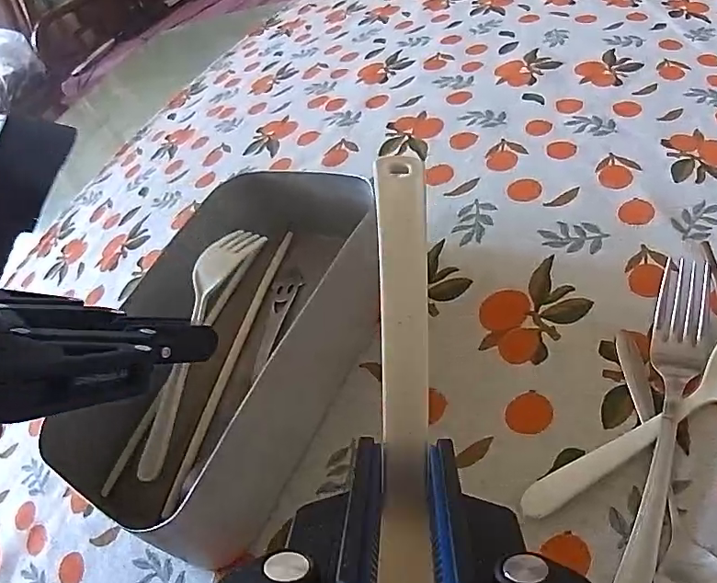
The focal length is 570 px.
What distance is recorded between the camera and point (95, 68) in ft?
4.73

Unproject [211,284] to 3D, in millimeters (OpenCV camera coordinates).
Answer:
(-77, -4, 289)

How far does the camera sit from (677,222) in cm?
27.1

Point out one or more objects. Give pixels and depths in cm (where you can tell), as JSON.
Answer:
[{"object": "white spoon", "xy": [711, 380], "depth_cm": 20.7}, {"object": "tray", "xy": [316, 288]}, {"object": "cream rice paddle", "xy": [401, 288], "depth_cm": 12.8}]

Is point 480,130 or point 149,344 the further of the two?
point 480,130

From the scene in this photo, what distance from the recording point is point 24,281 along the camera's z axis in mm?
496

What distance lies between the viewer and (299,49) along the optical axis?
2.030 feet

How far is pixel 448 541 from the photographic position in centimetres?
8.5

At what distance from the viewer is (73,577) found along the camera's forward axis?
0.26 meters

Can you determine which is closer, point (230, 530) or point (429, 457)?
point (429, 457)

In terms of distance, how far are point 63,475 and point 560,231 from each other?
297mm

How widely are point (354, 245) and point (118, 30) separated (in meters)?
1.82

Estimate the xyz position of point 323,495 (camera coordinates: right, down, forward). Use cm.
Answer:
(-1.7, 9.1, 24.4)

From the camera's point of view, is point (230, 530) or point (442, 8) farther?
point (442, 8)

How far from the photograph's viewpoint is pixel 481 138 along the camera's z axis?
0.38 m

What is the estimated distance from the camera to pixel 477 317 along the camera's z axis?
27.8 centimetres

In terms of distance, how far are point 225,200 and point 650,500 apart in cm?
28.8

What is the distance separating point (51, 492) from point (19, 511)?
3.3 centimetres
